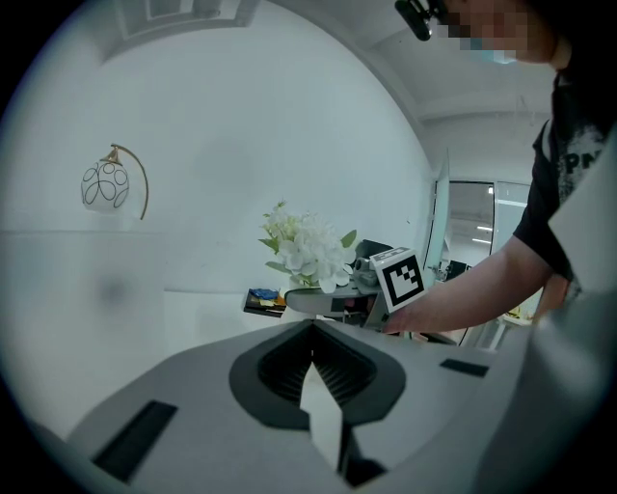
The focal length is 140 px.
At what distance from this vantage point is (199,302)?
38.3 cm

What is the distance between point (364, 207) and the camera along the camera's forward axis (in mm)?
835

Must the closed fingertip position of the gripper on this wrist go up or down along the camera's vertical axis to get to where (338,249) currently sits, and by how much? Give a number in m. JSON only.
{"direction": "up", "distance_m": 0.052}

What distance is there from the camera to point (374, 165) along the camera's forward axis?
32.59 inches

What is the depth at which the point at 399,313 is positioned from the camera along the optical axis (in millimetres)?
206

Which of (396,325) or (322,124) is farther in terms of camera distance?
(322,124)

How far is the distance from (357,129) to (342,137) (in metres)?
0.16

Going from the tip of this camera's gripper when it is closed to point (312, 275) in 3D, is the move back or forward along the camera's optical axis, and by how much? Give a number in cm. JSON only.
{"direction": "forward", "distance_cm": 5.1}

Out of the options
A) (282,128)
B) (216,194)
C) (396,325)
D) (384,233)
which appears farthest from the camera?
(384,233)

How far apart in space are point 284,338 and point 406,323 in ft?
0.77

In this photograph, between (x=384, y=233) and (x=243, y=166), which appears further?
(x=384, y=233)

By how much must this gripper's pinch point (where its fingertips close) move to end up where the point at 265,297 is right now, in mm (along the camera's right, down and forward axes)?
(-160, 119, 370)

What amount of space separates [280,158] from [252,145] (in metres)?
0.12

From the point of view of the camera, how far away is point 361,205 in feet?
2.65

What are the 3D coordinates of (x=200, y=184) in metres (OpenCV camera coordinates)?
(-0.345, -0.201, 0.376)

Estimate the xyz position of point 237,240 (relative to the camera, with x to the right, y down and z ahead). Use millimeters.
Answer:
(-252, -26, 481)

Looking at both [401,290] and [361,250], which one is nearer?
[401,290]

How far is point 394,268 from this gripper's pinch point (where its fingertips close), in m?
0.12

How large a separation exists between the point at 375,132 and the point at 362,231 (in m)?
0.70

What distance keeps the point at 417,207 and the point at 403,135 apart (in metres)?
0.79

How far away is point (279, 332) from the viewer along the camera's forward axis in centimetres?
8.4

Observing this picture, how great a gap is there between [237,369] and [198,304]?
1.553 ft

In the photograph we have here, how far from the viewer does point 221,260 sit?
0.46m

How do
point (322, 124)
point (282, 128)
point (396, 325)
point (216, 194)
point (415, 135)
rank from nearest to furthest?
1. point (396, 325)
2. point (216, 194)
3. point (282, 128)
4. point (322, 124)
5. point (415, 135)

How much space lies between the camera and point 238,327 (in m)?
0.34

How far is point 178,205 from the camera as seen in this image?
352 millimetres

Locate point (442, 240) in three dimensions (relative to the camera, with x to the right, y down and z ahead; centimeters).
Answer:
(195.6, -11.0, 171.0)
